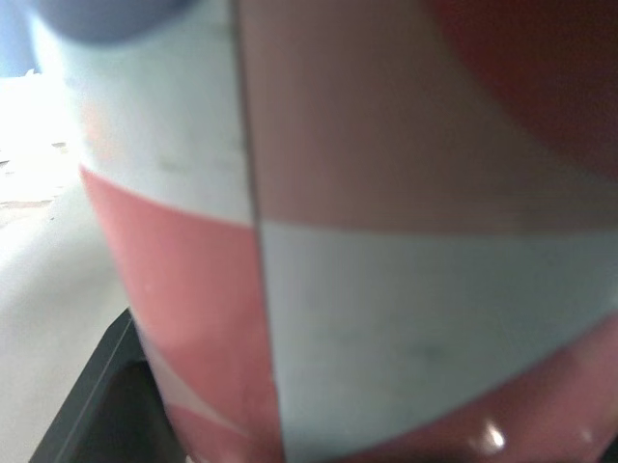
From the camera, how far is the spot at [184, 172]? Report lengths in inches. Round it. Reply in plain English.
The depth of the spot at [184, 172] is 2 inches.

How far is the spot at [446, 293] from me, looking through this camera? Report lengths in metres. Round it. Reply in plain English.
Along the camera's viewing axis, the spot at [446, 293] is 0.05 metres out.

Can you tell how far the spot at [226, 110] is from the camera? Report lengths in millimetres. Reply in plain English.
The spot at [226, 110] is at a depth of 50 millimetres.

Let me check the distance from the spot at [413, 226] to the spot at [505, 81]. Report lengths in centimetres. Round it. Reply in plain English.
Taking depth into account, the spot at [413, 226] and the spot at [505, 81] are 2 centimetres apart.

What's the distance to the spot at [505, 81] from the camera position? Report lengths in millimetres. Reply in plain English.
In this image, the depth of the spot at [505, 81] is roughly 44 millimetres.

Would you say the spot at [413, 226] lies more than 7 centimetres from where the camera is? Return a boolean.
false

